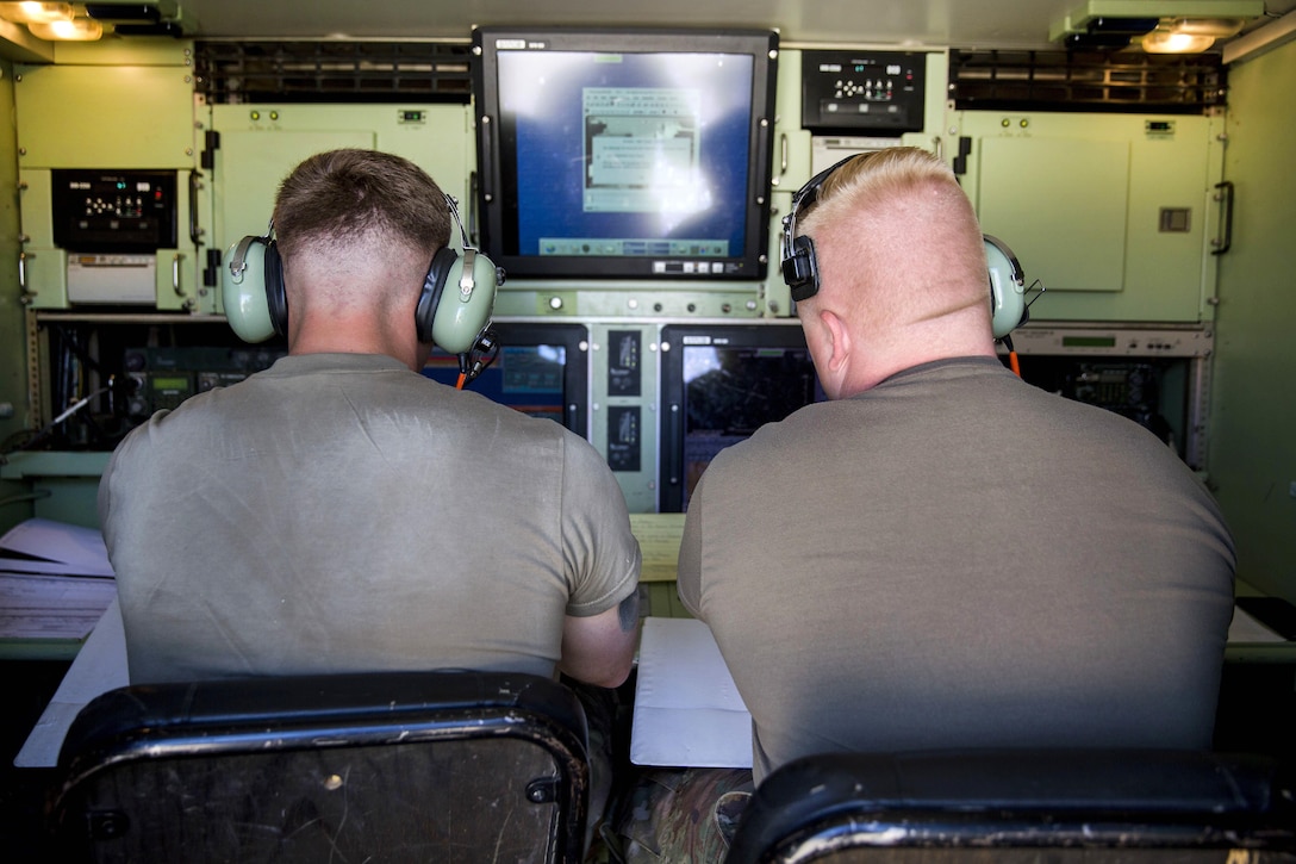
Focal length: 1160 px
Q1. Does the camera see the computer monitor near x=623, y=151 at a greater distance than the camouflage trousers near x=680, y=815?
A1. yep

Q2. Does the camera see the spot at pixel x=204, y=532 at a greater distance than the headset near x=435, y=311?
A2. nope

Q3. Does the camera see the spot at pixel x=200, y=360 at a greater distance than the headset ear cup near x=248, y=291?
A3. yep

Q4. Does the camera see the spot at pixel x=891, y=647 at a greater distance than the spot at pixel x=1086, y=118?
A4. nope

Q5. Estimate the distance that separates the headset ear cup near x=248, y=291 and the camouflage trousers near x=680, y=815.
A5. 62.6 cm

